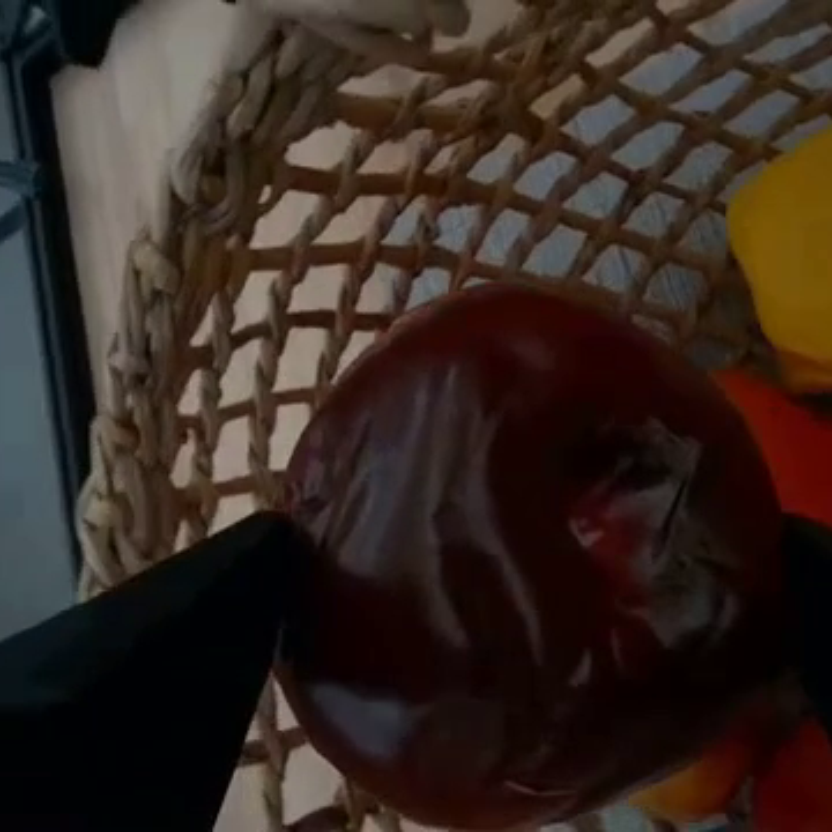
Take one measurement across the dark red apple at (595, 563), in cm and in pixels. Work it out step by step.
True span: about 5.9 cm
Edge pixels: (310, 547), (779, 574)
Apparent span = sqrt((779 - 310)^2 + (574 - 547)^2) = 470 px
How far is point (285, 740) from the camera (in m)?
0.20
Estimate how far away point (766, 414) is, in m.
0.20
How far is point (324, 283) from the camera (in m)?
0.21
